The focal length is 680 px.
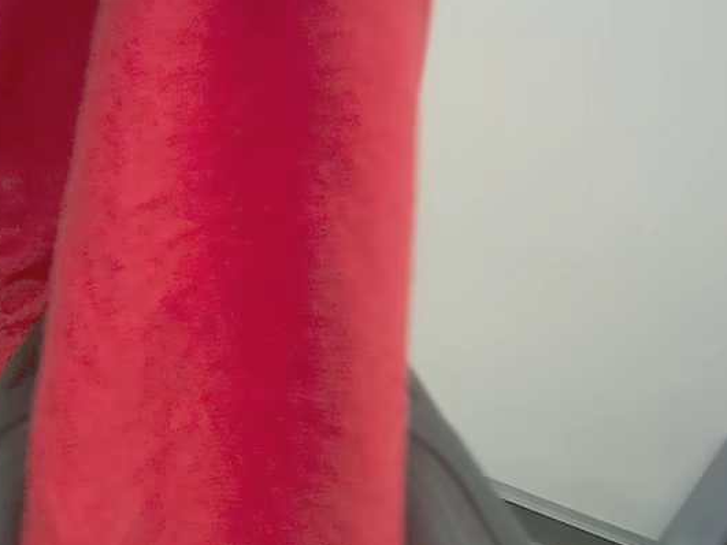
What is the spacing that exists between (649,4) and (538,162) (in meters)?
0.136

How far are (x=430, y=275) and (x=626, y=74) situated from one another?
22.9 cm

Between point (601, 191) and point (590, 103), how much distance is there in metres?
0.073

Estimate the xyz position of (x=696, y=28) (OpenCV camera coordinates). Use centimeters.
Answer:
(23.2, -17.5, 52.9)

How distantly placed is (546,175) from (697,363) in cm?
21.0

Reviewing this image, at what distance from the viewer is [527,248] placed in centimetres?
62.7

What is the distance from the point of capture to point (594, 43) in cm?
54.6

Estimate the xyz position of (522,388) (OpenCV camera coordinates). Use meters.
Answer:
(0.146, 0.111, 0.688)

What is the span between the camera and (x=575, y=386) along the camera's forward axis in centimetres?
67.6

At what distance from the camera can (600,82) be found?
55.7cm

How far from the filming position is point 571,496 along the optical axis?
731mm

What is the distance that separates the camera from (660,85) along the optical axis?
550 mm

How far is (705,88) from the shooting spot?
0.545 meters

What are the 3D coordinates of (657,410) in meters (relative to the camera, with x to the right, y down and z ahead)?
(0.257, 0.124, 0.666)

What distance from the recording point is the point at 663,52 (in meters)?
0.540

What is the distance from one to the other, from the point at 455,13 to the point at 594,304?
0.910 ft

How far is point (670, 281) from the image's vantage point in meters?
0.613
